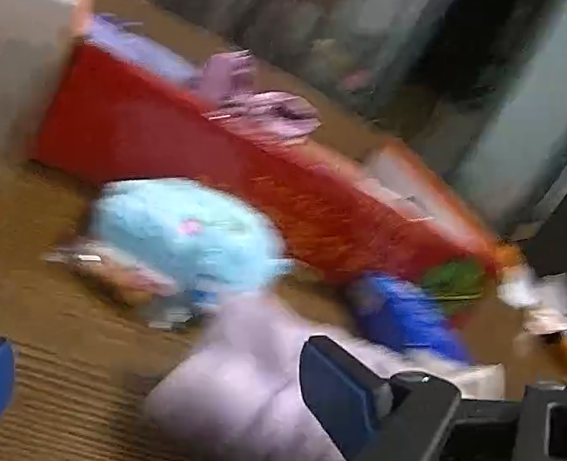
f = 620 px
* **more distant: the red box seen at (164, 131) or the plush seen at (184, 235):** the red box
* **camera range to the headband seen at (247, 406):** 7.2 inches
* **spatial distance the red box seen at (164, 131) to the spot at pixel (505, 116):** 103.0 inches
* **deeper of the spot at pixel (505, 116) and the spot at pixel (28, 283):** the spot at pixel (505, 116)
* **measured distance the headband seen at (247, 406) to the plush seen at (184, 235):** 3.8 inches
